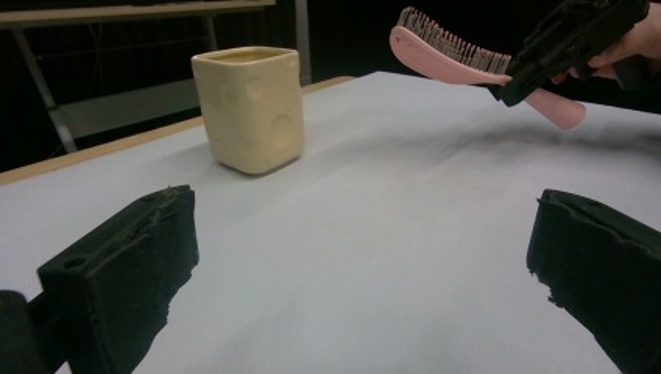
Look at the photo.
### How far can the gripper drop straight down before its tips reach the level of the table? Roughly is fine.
10 cm

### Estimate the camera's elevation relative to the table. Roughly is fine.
16 cm

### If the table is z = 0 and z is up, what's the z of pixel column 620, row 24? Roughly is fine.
13 cm

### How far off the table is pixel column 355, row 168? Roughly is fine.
0 cm

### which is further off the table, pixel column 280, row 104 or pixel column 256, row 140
pixel column 280, row 104

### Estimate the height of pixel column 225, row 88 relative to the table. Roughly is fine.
9 cm

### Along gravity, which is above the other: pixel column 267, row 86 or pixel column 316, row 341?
pixel column 267, row 86

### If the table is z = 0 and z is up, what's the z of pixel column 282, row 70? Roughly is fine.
10 cm

